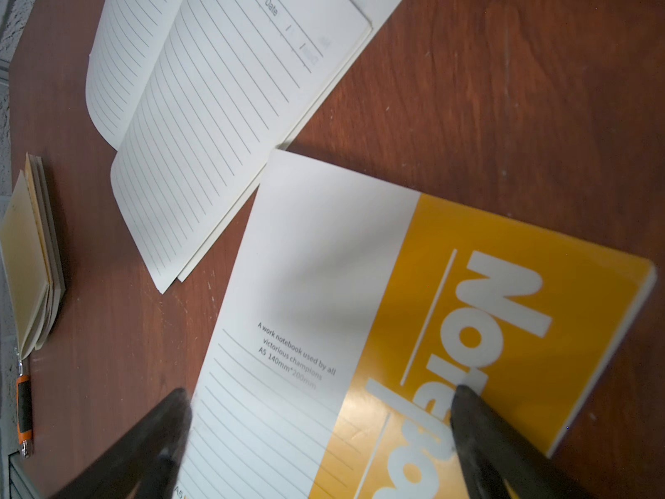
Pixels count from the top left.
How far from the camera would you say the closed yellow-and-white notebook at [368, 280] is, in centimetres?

11.5 centimetres

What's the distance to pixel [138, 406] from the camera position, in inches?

9.1 inches

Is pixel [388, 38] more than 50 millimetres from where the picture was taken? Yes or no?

yes

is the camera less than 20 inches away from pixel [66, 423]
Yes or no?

yes

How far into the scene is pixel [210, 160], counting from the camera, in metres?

0.166 metres

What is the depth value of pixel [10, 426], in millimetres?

518 millimetres

